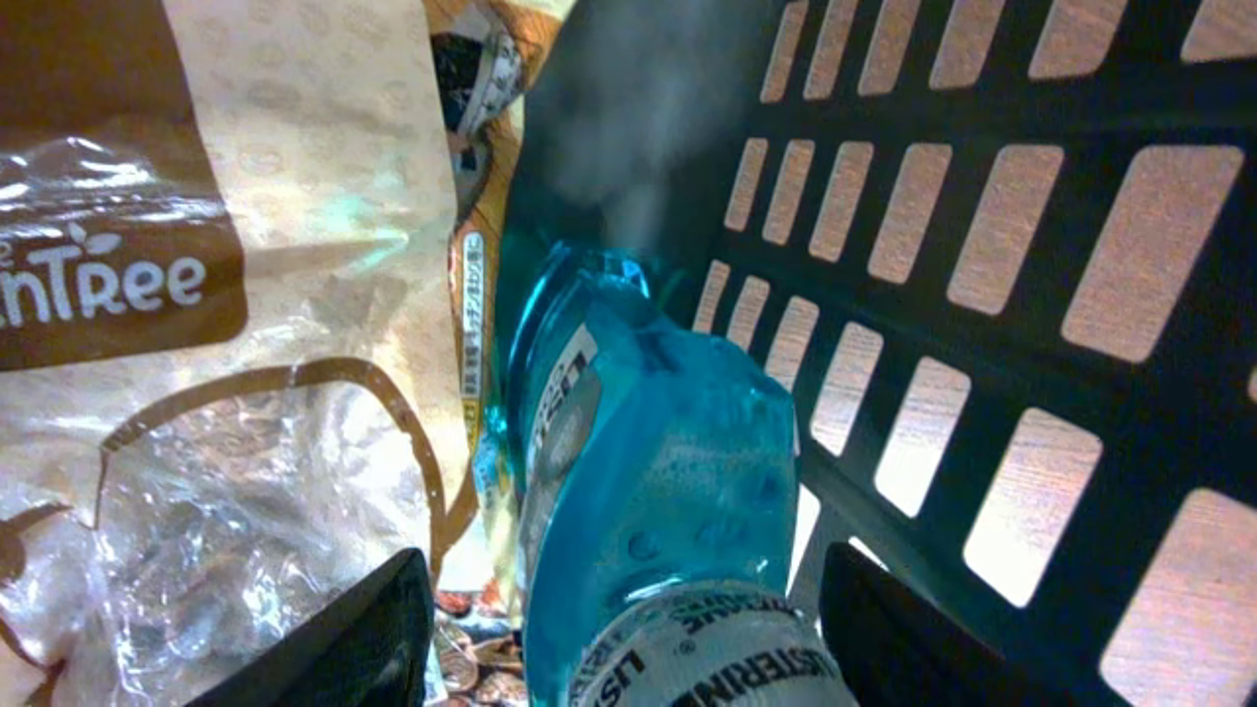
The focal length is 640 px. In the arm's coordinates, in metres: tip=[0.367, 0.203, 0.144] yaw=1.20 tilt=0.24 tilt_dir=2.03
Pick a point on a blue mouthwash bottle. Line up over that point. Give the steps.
Blue mouthwash bottle: pixel (649, 452)
Where the gripper would land: (623, 580)
Error right in the image ≈ 0.003 m
Error up in the image ≈ 0.023 m
Image right, in the arm's axes = (cos(yaw), sin(yaw)) = (cos(1.20), sin(1.20)) = (0.362, 0.932)
Image up, in the arm's axes = (-sin(yaw), cos(yaw)) = (-0.932, 0.362)
Move = error right × image right + error up × image up = 0.003 × (0.362, 0.932) + 0.023 × (-0.932, 0.362) = (-0.020, 0.011) m
Goal = tip + move = (0.367, 0.203) + (-0.020, 0.011) = (0.347, 0.214) m
Length of the move = √((-0.020)² + 0.011²) = 0.023 m
Already lined up (within 0.02 m)? 0.023 ≥ 0.02, so no
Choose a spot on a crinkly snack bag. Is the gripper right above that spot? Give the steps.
Crinkly snack bag: pixel (238, 374)
Where the gripper would land: (623, 580)
Error right in the image ≈ -0.074 m
Error up in the image ≈ 0.017 m
Image right, in the arm's axes = (cos(yaw), sin(yaw)) = (cos(1.20), sin(1.20)) = (0.362, 0.932)
Image up, in the arm's axes = (-sin(yaw), cos(yaw)) = (-0.932, 0.362)
Move = error right × image right + error up × image up = -0.074 × (0.362, 0.932) + 0.017 × (-0.932, 0.362) = (-0.043, -0.063) m
Goal = tip + move = (0.367, 0.203) + (-0.043, -0.063) = (0.324, 0.140) m
Length of the move = √((-0.043)² + (-0.063)²) = 0.076 m
Lined up (within 0.02 m)? 0.076 ≥ 0.02, so no
